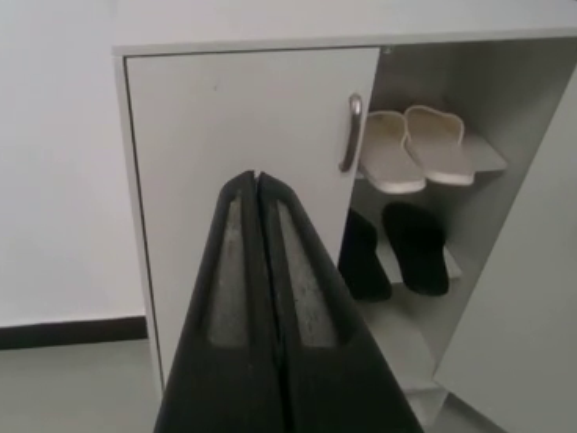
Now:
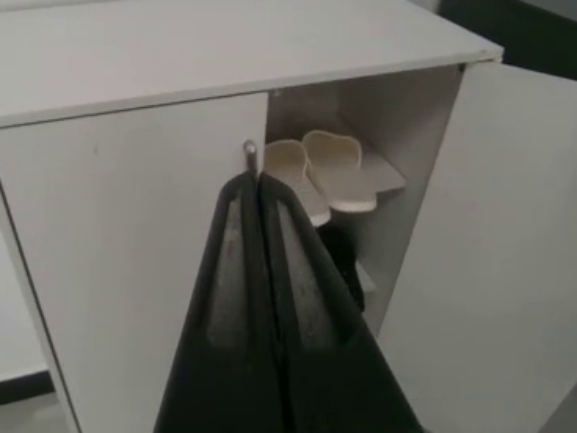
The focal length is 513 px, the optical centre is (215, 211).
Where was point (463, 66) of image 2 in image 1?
out of view
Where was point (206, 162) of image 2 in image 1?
[313, 111]
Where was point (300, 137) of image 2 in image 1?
[402, 110]
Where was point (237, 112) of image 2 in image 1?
[348, 65]
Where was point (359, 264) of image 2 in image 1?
[447, 247]
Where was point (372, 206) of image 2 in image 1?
[470, 181]
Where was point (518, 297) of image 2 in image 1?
out of view
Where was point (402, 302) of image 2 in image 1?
[488, 287]
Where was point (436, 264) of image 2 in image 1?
[530, 250]
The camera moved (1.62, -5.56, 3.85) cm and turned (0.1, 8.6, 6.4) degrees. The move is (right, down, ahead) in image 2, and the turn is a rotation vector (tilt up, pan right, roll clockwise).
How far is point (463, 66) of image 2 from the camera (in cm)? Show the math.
Match in image 1: out of view, so can't triangulate
Depth: about 50.9 cm
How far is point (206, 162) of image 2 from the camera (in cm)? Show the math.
Match in image 1: (313, 111)
Lens distortion: small
Without the rotation = (313, 111) rotated by (-0.1, -8.6, -6.4) degrees = (224, 108)
Shift in y = 108 - 162 = -54 px
Pixels from centre = 108 - 211 = -103 px
Depth = (focal length * move down - pixels from centre * move ahead) / shift = (513 * (-5.56) - (-103) * 3.85) / (-54) = (-2852.28 - (-396.55)) / (-54) = -2455.73 / (-54) = 45.5 cm
